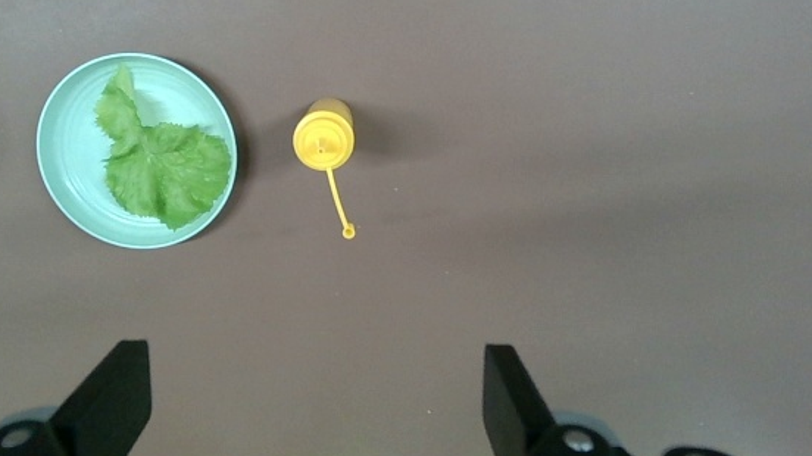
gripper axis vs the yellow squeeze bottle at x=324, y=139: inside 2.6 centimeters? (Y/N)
N
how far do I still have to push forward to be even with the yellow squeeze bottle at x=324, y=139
Close to 0.278 meters.
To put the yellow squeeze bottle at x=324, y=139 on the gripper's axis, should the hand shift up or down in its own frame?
The gripper should go up.
